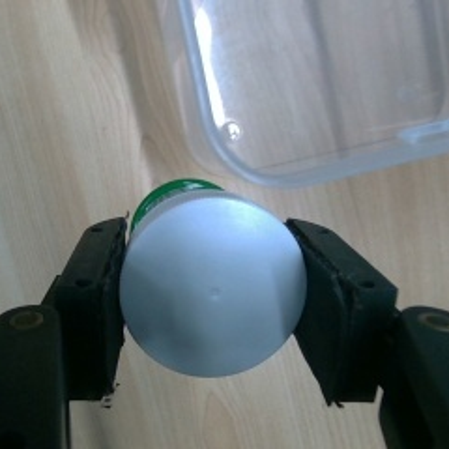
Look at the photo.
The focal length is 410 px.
**would the small bottle be more than 7.8 cm across**
No.

